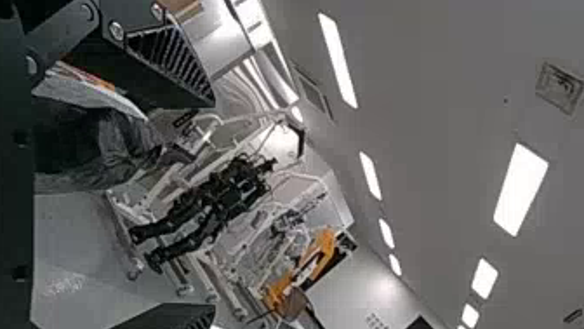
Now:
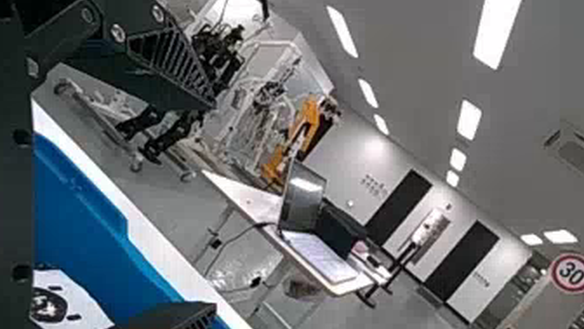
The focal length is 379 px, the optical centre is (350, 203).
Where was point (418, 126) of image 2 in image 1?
[431, 274]
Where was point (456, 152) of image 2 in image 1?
[468, 308]
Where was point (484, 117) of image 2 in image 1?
[500, 279]
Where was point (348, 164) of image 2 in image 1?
[355, 299]
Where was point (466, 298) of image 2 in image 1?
out of view
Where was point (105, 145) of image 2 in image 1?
[111, 247]
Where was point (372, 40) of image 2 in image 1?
[397, 188]
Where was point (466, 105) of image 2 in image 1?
[483, 264]
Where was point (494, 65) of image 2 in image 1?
[513, 232]
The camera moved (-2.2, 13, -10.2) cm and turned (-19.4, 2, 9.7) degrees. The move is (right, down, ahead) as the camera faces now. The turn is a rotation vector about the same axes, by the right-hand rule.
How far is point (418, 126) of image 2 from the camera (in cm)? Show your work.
Same point in image 1: (431, 274)
Lens distortion: small
Without the rotation = (431, 274) rotated by (19.4, -2, -9.7) degrees = (417, 131)
Parallax in y = 131 - 126 = 5 px, too small to triangulate
Estimated depth ≈ 696.9 cm
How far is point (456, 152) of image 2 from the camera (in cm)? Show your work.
Same point in image 1: (468, 308)
Lens distortion: small
Without the rotation = (468, 308) rotated by (19.4, -2, -9.7) degrees = (455, 158)
Parallax in y = 158 - 152 = 6 px, too small to triangulate
Estimated depth ≈ 659.0 cm
